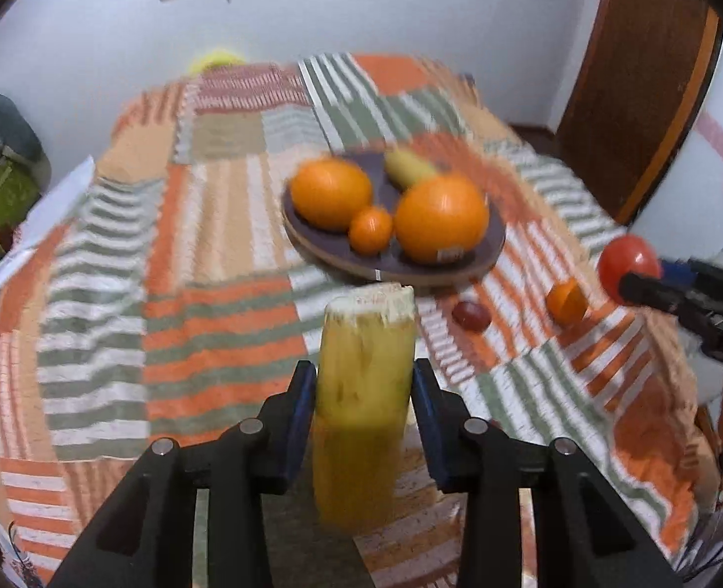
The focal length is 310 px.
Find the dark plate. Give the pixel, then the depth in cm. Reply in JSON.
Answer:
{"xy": [494, 248], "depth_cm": 22.4}

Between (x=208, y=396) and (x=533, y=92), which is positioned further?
(x=533, y=92)

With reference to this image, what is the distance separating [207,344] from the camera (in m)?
0.174

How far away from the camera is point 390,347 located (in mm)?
103

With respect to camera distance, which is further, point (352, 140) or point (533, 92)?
point (533, 92)

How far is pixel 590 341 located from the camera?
209 millimetres

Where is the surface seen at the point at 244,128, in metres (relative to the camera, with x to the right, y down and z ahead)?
(-0.154, -0.216, 0.337)

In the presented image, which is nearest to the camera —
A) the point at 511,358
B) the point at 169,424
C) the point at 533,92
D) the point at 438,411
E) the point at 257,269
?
the point at 438,411

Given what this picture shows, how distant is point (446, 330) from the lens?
20.3 cm

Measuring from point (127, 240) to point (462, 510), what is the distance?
33.3 centimetres

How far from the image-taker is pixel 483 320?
7.80 inches

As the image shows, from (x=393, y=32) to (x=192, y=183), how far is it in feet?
4.193

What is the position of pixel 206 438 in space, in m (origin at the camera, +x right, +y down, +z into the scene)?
(-0.090, 0.084, 0.146)

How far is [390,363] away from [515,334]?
145 mm

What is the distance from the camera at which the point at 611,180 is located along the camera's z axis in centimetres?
136.4

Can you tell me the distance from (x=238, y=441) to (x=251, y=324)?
12.8 centimetres

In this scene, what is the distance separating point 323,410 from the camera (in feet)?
0.343

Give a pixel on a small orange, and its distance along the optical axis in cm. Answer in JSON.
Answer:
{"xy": [567, 302], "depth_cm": 20.3}

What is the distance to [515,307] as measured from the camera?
0.704 feet
